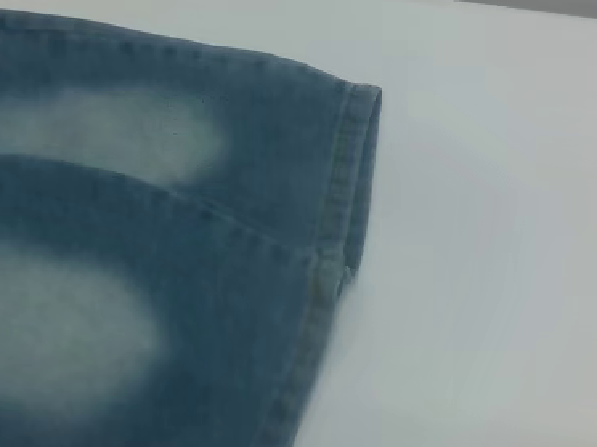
I want to know how far pixel x=462, y=69 is from the camera. Measure in m. Tell me briefly.
Maybe 0.709 m.

Tell me how far it is between pixel x=535, y=194 and pixel x=462, y=69. Measure in m. Tell me briefly.
Estimated: 0.127 m.

What's the distance from my viewpoint to pixel x=40, y=350, in m? Tell me briefly.
Estimated at 0.484 m.

Pixel x=20, y=29 vs pixel x=5, y=234: is the first one farther from the camera?
Yep.

how far behind pixel x=551, y=423, depth-wise, is pixel x=535, y=194, in m? Tell me briefly.
Pixel x=535, y=194 is 0.115 m farther back.

Is pixel x=31, y=396 less than 0.3 m away from where the picture was taken?
Nope.

What is the Euclidean distance between pixel x=40, y=350 and pixel x=20, y=29, in m? Tell me briefly.
Roughly 0.279 m.

